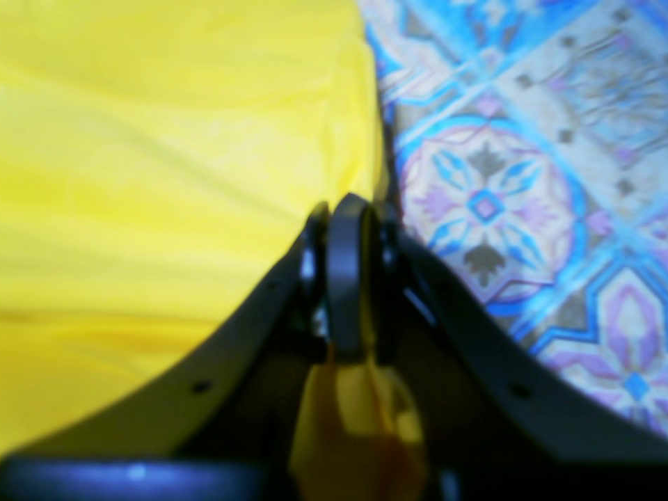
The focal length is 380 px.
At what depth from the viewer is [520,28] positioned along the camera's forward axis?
18.7 centimetres

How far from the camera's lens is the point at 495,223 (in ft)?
0.519

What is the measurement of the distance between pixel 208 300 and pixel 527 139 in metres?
0.153

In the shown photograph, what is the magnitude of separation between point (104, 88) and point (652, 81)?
0.828 ft

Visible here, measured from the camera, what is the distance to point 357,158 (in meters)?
0.147

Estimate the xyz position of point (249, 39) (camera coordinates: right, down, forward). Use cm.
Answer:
(-3.6, -9.0, 16.6)

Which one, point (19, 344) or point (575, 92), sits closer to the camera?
point (19, 344)

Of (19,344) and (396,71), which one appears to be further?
(396,71)

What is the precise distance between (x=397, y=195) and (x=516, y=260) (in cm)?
5.6

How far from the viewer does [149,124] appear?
0.155 metres

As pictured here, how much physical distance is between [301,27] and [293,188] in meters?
0.076

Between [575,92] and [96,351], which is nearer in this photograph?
[96,351]

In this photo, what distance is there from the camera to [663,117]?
172 millimetres

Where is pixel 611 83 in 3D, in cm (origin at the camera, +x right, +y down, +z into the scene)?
(13.7, -8.2, 17.8)

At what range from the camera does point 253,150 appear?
15.4cm

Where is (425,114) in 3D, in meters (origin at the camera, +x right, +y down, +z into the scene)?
(0.042, -0.062, 0.173)

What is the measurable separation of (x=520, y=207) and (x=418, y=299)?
0.104 meters

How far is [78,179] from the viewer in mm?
146

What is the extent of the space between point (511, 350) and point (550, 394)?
0.034ft

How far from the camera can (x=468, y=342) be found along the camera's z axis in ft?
0.214

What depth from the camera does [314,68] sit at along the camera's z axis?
0.531 ft
